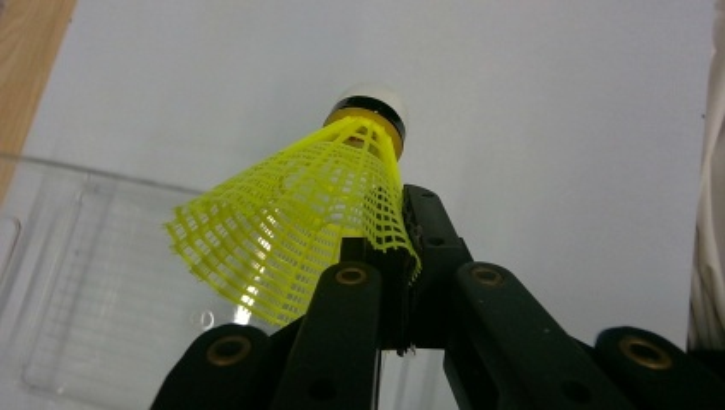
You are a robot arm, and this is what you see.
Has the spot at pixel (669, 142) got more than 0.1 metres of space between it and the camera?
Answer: yes
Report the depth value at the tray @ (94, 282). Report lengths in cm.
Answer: 27.0 centimetres
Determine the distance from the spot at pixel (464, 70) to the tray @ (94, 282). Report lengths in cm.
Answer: 31.4 centimetres
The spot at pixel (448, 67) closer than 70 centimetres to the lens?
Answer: yes
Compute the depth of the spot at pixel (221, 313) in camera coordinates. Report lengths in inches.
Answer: 10.2 inches
